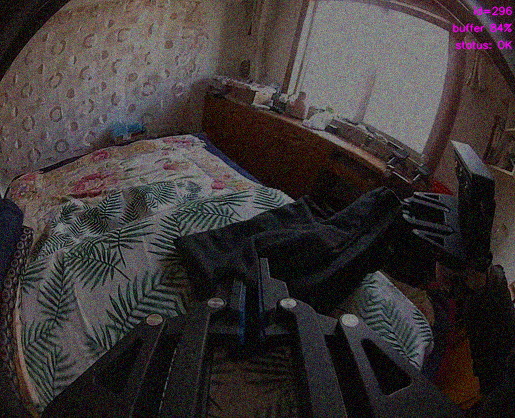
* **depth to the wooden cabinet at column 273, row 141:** 1.45 meters
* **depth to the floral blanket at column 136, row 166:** 0.89 meters
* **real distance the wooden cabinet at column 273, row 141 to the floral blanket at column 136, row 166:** 1.00 meters
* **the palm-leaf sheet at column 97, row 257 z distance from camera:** 0.21 meters
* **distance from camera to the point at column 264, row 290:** 0.09 meters
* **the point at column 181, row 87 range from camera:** 1.57 meters
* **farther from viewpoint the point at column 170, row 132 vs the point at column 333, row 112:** The point at column 170, row 132
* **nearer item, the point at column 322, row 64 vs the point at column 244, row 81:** The point at column 322, row 64
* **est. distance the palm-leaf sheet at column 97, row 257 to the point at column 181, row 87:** 1.96 meters
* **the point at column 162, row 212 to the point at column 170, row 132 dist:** 1.85 meters
